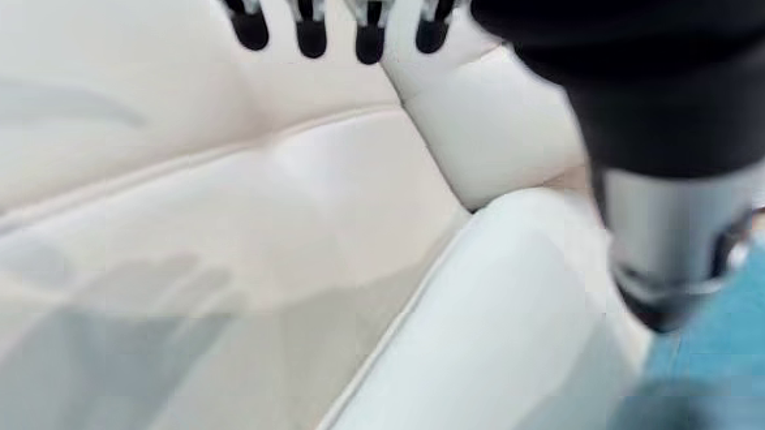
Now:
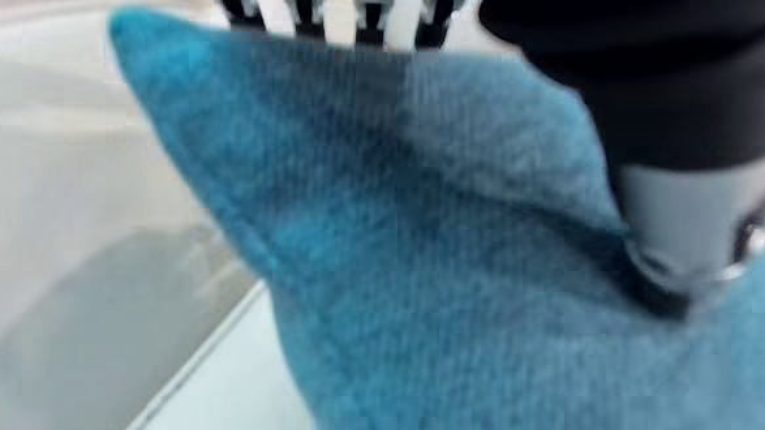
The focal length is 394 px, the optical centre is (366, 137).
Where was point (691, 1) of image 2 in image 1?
on the gripper
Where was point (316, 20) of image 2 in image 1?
on the gripper
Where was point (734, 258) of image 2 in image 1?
on the gripper
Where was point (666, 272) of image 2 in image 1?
on the gripper
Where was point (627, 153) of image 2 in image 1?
on the gripper
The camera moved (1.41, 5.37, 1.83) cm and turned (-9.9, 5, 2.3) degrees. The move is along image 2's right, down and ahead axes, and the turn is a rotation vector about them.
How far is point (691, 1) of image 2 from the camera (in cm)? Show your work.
In image 1: it moves with the camera, so can't triangulate
Depth ≈ 4.5 cm
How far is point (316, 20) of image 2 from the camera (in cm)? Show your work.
In image 1: it moves with the camera, so can't triangulate
Depth ≈ 14.5 cm
